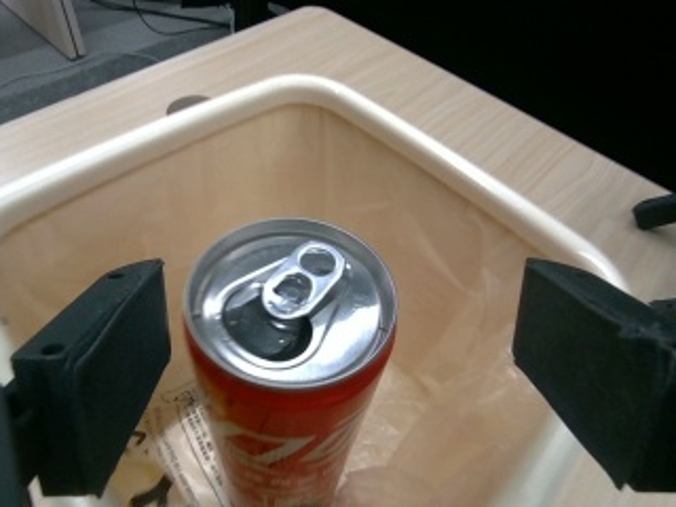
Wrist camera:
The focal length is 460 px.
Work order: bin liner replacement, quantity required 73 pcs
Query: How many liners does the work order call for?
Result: The work order calls for 73 pcs.
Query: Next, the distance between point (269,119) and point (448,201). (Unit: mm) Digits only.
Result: 82
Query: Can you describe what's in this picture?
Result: Two dark gripper jaws sit on either side of an opened red drink can with a silver top, in a cream lined bin against a light wood-look surface.
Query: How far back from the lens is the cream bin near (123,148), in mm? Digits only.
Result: 149
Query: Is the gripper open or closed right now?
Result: Open
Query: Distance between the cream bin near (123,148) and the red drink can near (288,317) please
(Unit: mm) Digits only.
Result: 86
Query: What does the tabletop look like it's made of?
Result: Light wood or wood laminate
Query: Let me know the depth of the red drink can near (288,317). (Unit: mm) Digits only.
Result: 114
